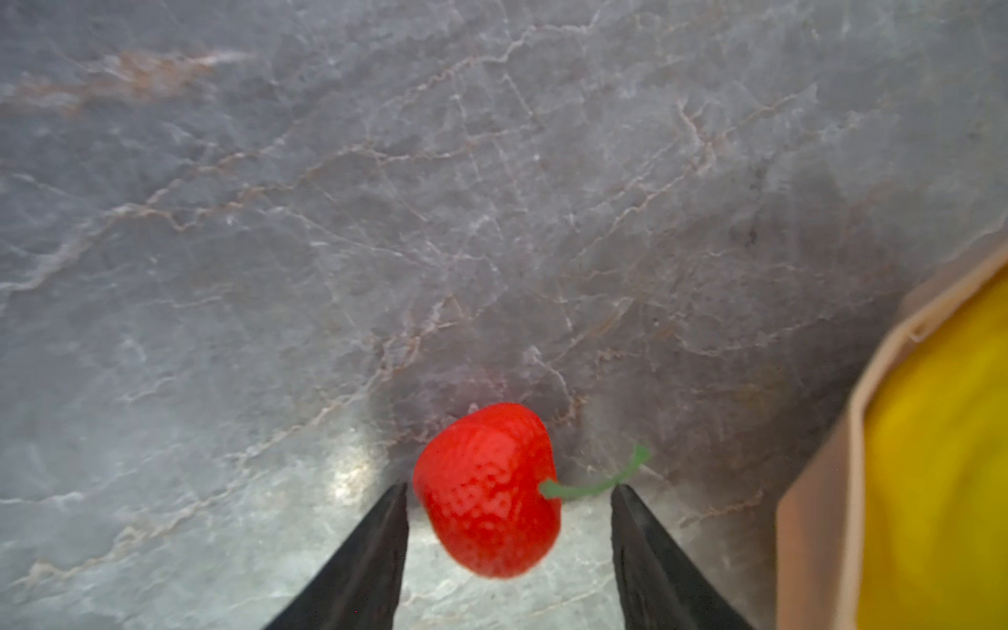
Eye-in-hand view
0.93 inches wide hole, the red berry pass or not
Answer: No
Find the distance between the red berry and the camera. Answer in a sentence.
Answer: I'd estimate 3.7 inches.
